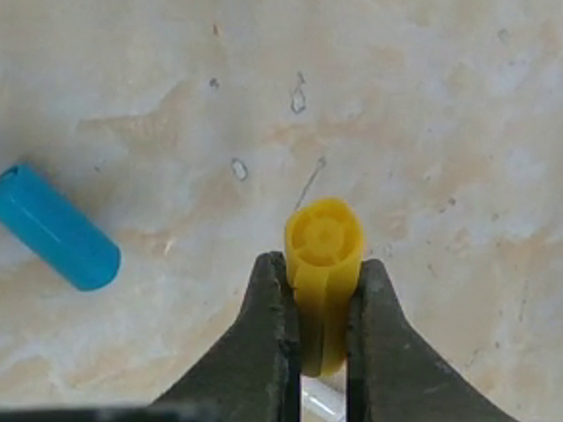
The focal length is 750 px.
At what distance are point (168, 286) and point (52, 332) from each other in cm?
2.9

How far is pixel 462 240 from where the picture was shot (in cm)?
24.0

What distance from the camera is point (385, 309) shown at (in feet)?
0.371

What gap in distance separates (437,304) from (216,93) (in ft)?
0.344

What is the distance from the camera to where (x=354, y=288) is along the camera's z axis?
0.121 m

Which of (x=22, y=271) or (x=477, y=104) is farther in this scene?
(x=477, y=104)

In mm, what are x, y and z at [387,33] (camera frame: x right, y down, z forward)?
(30, -50, 207)

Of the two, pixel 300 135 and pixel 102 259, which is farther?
pixel 300 135

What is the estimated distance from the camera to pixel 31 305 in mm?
169

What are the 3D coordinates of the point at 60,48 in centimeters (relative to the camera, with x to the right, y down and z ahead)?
(-4.7, -3.5, 16.1)

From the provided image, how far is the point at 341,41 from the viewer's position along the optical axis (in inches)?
7.85

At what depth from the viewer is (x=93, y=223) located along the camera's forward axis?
17.3cm

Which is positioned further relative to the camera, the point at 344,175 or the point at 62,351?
the point at 344,175

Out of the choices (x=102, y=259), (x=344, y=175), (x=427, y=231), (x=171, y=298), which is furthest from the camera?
(x=427, y=231)

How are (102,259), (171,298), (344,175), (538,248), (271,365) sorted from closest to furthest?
1. (271,365)
2. (102,259)
3. (171,298)
4. (344,175)
5. (538,248)

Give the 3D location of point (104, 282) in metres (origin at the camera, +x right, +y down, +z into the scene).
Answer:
(-0.038, 0.015, 0.166)

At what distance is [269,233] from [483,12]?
0.318ft

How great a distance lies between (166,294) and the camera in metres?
0.187

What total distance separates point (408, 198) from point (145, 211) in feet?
0.272

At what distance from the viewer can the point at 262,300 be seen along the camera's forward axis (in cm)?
11.9

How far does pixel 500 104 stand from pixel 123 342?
0.138 m

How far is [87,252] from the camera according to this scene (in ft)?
0.536

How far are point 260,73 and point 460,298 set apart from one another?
0.349 ft
